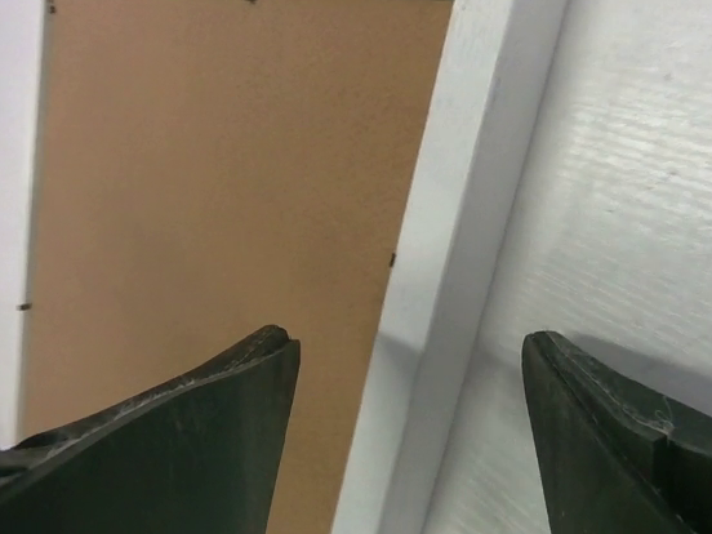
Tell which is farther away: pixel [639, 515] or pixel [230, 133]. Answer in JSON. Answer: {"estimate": "pixel [230, 133]"}
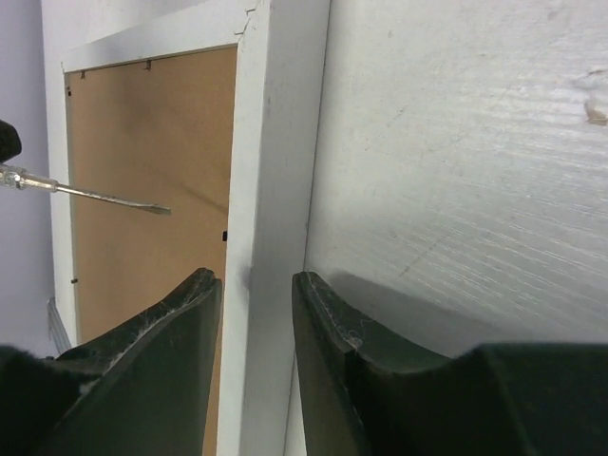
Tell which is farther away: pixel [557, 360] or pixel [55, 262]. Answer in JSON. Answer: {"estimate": "pixel [55, 262]"}
